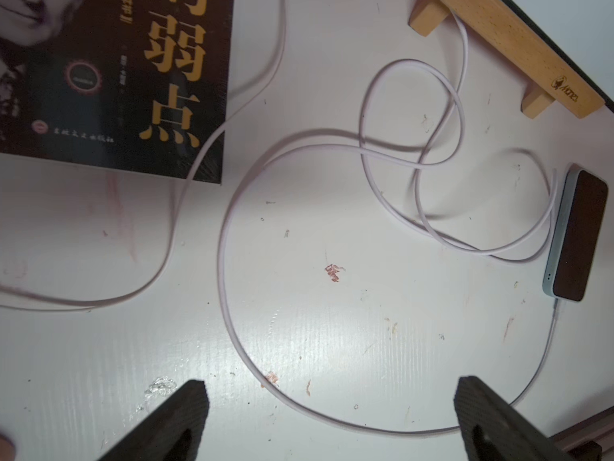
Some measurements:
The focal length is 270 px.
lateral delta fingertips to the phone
right 30.3 centimeters
